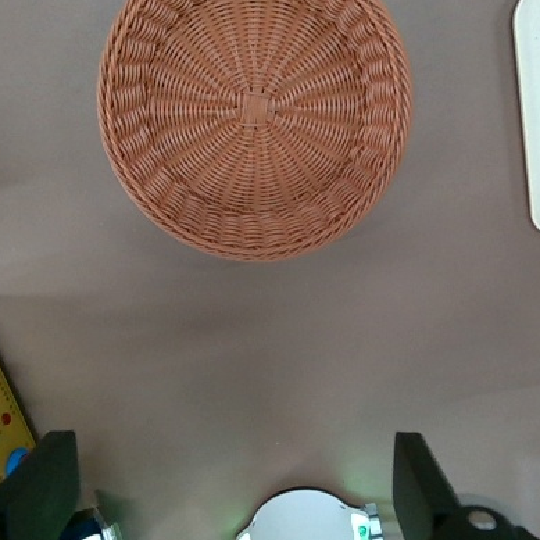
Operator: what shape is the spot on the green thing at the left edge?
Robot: the thing at the left edge is yellow, not green, and it has a round red spot and a rounded blue one.
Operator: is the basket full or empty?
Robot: it's empty
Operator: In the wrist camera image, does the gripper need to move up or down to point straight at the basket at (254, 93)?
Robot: Up
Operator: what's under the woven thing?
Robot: a plain greyish-brown surface
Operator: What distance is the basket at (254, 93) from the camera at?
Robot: Approximately 537 millimetres
